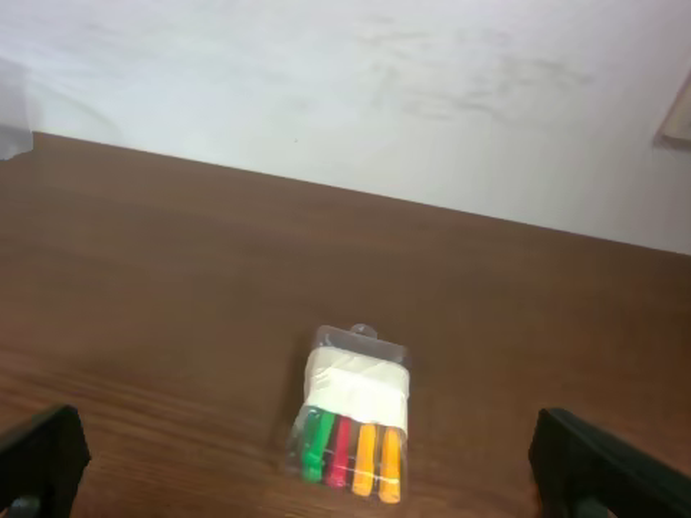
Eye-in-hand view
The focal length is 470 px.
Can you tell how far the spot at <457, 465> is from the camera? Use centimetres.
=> 29.6 cm
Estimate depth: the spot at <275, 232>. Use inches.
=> 19.5 in
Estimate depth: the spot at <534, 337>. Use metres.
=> 0.425 m
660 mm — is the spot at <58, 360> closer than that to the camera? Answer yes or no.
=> Yes
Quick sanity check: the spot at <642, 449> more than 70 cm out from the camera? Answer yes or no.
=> No
